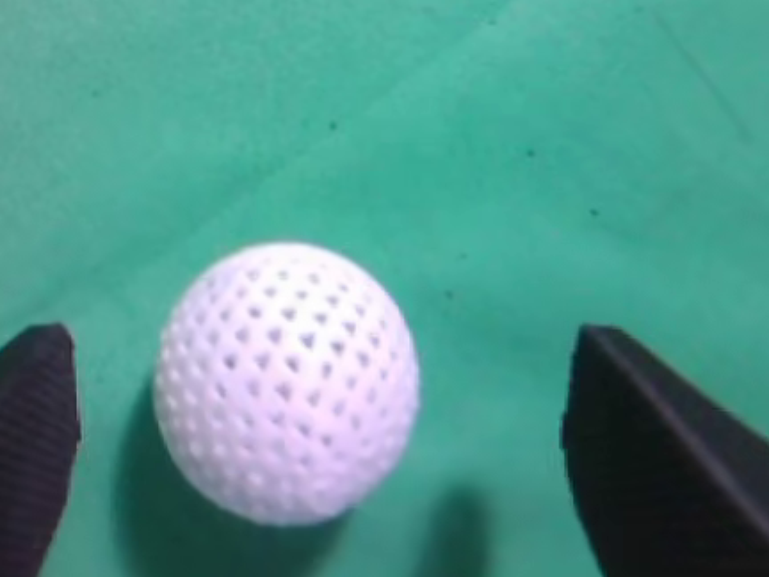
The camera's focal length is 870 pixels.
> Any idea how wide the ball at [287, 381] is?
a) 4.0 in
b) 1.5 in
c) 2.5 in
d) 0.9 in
b
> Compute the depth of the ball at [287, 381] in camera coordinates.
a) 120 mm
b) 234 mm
a
